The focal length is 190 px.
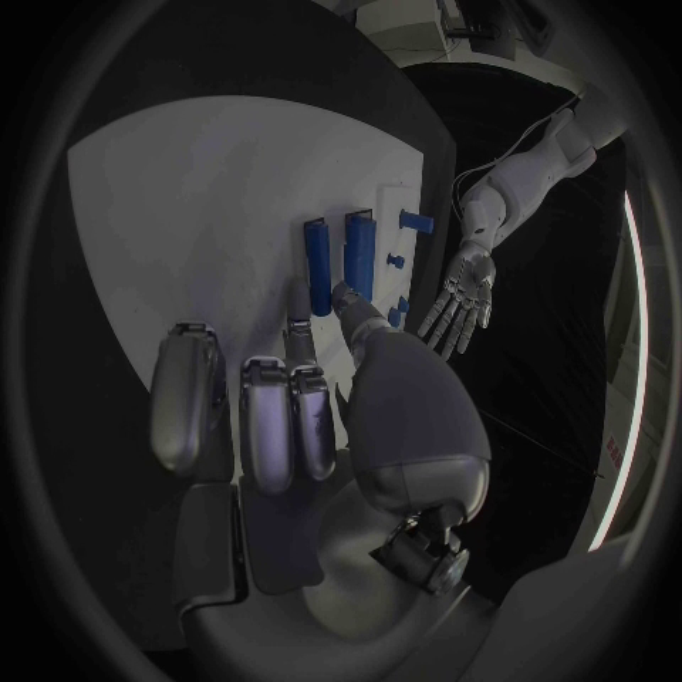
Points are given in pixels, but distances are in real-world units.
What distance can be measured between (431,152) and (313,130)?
0.329 metres

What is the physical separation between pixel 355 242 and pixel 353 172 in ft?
0.208

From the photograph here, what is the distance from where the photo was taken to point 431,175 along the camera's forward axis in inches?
12.50

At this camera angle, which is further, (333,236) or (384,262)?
(384,262)

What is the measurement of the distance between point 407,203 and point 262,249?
0.787ft

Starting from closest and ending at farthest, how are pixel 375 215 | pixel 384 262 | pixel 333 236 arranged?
1. pixel 333 236
2. pixel 375 215
3. pixel 384 262

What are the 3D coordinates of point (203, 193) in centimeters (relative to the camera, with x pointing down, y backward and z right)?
(-6.2, -7.5, -7.0)

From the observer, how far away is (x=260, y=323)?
0.437 feet

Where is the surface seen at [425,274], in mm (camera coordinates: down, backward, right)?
(-141, -470, 238)

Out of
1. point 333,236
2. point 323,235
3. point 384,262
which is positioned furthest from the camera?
point 384,262

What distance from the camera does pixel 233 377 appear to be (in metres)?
0.125

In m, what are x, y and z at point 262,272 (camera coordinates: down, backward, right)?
(-0.037, -0.120, -0.050)

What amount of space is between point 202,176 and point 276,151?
4.9cm

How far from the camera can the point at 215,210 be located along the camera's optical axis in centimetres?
8.3

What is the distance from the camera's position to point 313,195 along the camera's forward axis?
130mm

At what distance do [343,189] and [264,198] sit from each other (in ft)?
0.256

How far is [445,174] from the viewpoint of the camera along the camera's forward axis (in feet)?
1.320

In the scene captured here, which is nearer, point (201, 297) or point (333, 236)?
point (201, 297)

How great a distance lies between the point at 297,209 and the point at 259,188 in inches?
1.30

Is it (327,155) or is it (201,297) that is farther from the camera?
(327,155)

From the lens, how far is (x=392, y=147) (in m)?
0.186

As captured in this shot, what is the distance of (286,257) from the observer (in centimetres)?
13.2

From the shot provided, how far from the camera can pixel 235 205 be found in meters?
0.091
